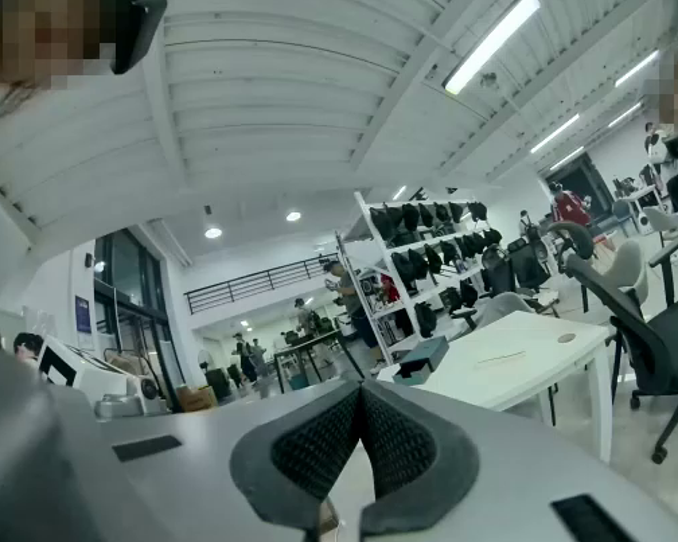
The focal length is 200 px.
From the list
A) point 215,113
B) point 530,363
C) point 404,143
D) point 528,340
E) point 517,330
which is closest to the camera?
point 530,363

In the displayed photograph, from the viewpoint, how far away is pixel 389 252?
156.2 centimetres

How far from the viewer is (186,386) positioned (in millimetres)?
3549

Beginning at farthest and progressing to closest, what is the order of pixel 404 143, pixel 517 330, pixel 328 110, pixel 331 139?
pixel 404 143
pixel 331 139
pixel 328 110
pixel 517 330

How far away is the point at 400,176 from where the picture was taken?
11.198 feet

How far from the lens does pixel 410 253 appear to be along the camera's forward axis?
160.0cm

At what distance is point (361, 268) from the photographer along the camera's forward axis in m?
2.006

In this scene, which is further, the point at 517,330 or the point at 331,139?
the point at 331,139

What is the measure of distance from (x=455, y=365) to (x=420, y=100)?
2.813m

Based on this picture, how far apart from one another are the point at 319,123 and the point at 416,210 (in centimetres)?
137.7

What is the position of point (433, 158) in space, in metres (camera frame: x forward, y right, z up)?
(3.203, 1.668, 2.073)

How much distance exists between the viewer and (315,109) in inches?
68.68

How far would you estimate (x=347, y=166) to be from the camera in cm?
271.8

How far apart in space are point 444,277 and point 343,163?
2.014 meters

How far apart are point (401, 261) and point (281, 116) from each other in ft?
5.774

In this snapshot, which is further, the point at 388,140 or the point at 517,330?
the point at 388,140

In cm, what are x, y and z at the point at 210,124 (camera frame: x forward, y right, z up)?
(143.4, -113.7, 127.2)

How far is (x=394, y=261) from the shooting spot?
1.529 m

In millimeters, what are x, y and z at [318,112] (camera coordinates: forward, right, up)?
(1784, -239, 1597)

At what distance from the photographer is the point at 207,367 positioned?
4.246m

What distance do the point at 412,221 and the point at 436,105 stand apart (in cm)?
180.8

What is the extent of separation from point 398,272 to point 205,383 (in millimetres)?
5432
